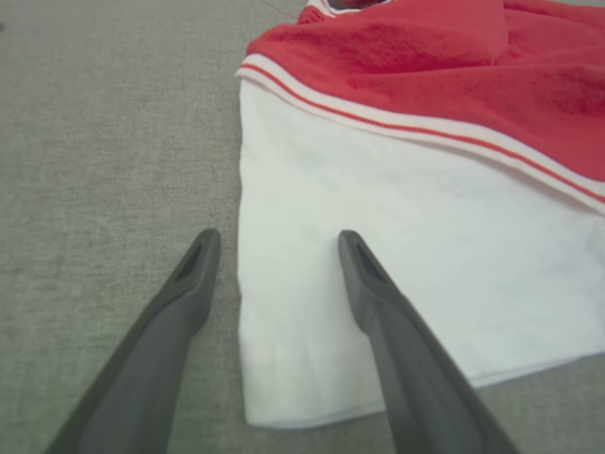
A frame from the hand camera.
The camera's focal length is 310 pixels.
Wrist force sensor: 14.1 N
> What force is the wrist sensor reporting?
The wrist sensor is reporting 14.1 N.
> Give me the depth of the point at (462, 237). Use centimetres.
Approx. 11.7 cm.
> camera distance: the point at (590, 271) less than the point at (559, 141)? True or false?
True.
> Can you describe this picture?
A red and white piece of cloth, possibly a garment, lies on a grey surface with two dark gripper fingers reaching in from below.
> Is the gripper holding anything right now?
No, its fingers are open with nothing gripped between them.
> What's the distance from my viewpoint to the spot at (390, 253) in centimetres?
Approx. 11.1 cm.
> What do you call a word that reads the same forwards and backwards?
A word that reads the same both ways is called a palindrome.
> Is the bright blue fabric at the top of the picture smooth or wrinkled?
It's red, not blue, and wrinkled.
